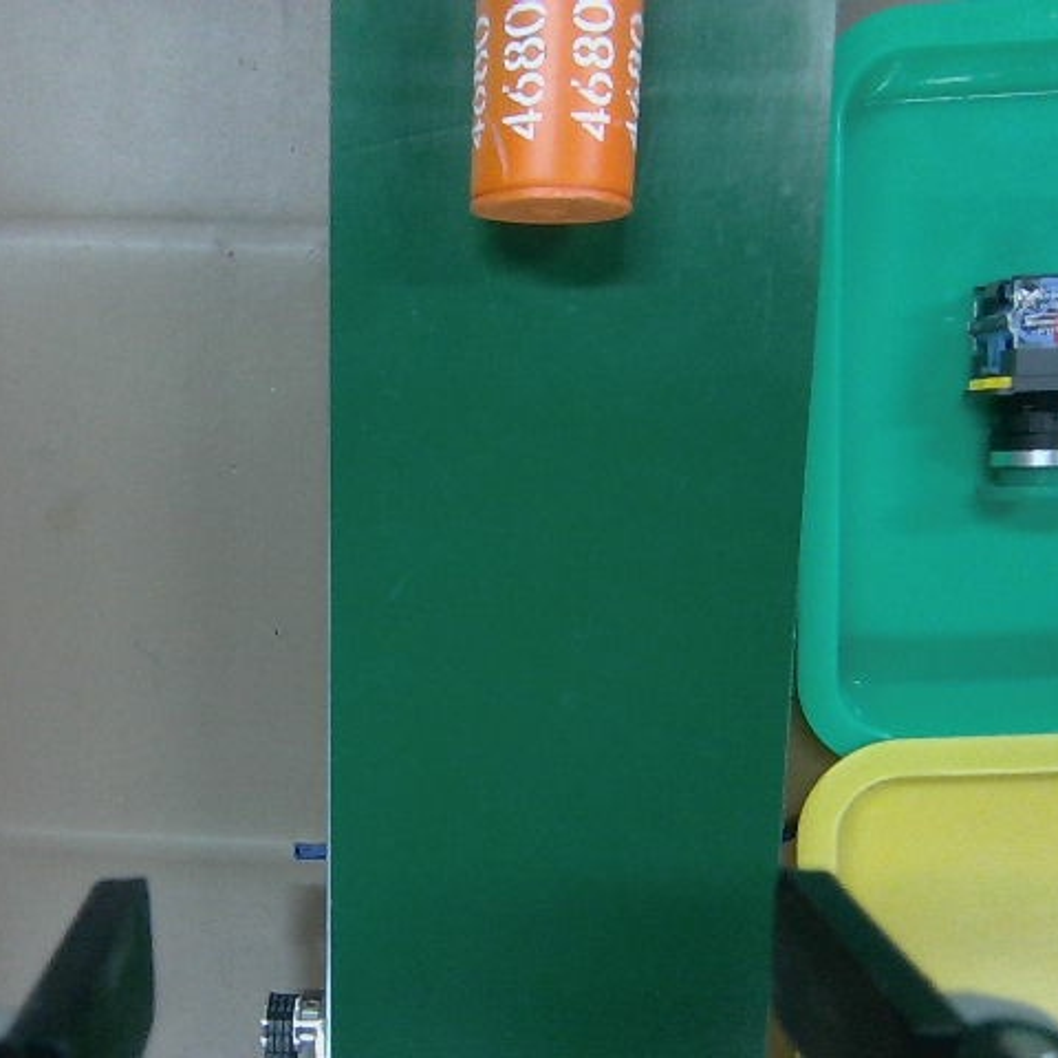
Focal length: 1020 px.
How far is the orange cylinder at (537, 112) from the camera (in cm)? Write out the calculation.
Physical span ≈ 4.5 cm
Edges: (472, 112), (638, 112)
Span in the image = 638 − 472 = 166 px
Distance from the camera = focal length × physical span / span in the image = 1020 × 4.5 / 166 = 27.7 cm
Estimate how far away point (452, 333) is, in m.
0.311
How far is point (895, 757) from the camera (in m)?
0.364
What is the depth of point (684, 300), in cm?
30.7
